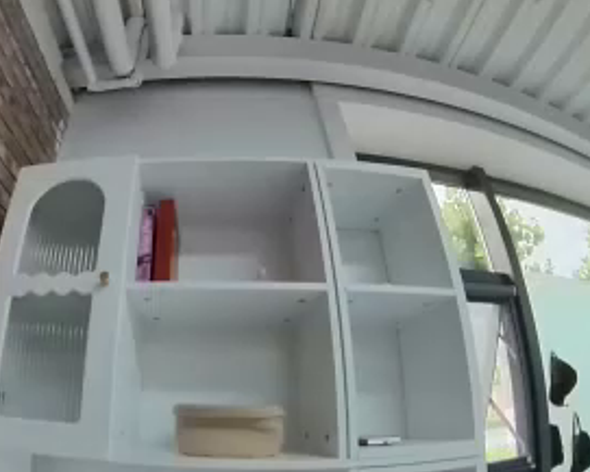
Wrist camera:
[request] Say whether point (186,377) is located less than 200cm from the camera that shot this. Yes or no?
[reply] yes
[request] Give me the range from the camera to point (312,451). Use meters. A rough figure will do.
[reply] about 0.61m
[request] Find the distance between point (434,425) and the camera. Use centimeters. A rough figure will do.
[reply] about 69cm
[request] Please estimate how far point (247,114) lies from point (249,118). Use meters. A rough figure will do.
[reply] about 0.03m
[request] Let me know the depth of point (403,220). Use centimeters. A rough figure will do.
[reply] about 94cm
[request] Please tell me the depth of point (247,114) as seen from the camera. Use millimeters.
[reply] about 1391mm
